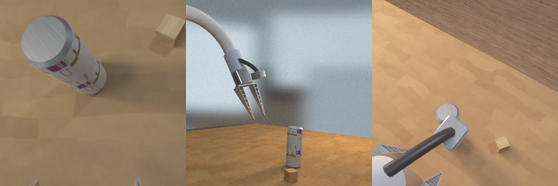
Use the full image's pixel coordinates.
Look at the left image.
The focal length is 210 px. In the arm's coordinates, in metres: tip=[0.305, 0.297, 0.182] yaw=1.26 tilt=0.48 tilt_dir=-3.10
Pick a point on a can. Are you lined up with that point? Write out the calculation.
Can: pixel (62, 54)
Where the gripper would land: (126, 158)
Error right in the image: about -0.032 m
Error up in the image: about 0.100 m
Image right, in the arm's axes = (cos(yaw), sin(yaw)) = (cos(1.26), sin(1.26)) = (0.306, 0.952)
Image up, in the arm's axes = (-sin(yaw), cos(yaw)) = (-0.952, 0.306)
Move = error right * image right + error up * image up = -0.032 * (0.306, 0.952) + 0.100 * (-0.952, 0.306) = (-0.105, 0.000) m
Target = tip + move = (0.305, 0.297) + (-0.105, 0.000) = (0.200, 0.297) m
Distance to move = sqrt((-0.105)^2 + 0.000^2) = 0.105 m
Lined up (within 0.02 m)? 0.105 >= 0.02, so no
